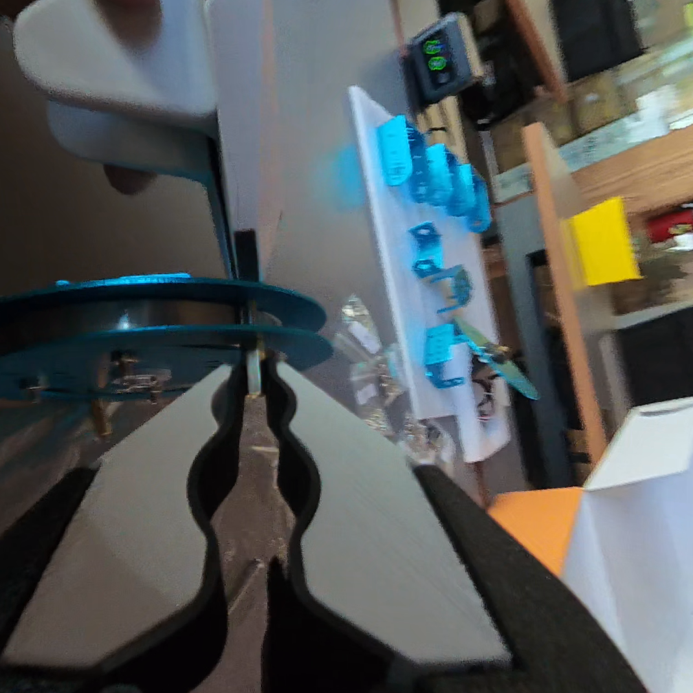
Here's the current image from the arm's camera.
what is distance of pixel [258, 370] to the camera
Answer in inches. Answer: About 5.4in from the camera.
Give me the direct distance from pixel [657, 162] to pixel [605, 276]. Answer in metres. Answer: Approximately 1.273m.
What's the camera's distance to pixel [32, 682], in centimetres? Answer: Its depth is about 5.1cm.
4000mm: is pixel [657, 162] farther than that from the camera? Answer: No
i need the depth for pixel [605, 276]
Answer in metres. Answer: Pixel [605, 276] sits about 1.535m away.
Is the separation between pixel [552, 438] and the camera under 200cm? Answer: Yes
